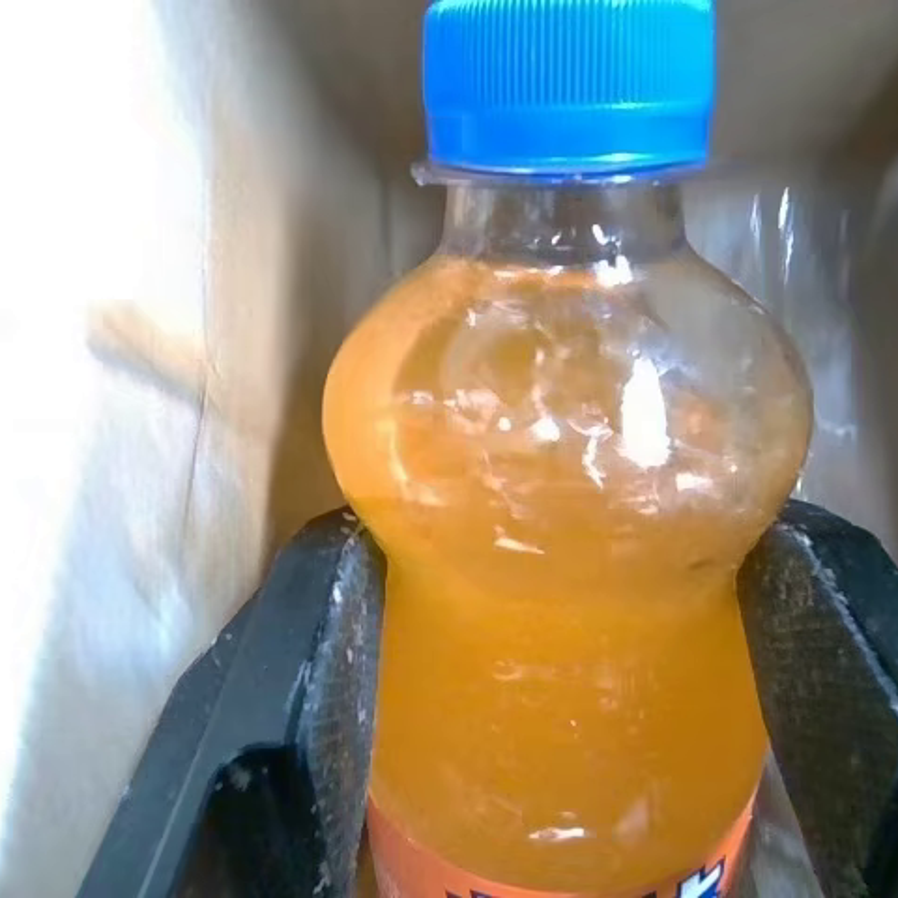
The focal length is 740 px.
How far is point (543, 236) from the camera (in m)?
0.078
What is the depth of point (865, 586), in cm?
7.1
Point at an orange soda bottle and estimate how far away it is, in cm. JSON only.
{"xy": [569, 416], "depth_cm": 7.5}
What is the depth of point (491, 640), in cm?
8.7
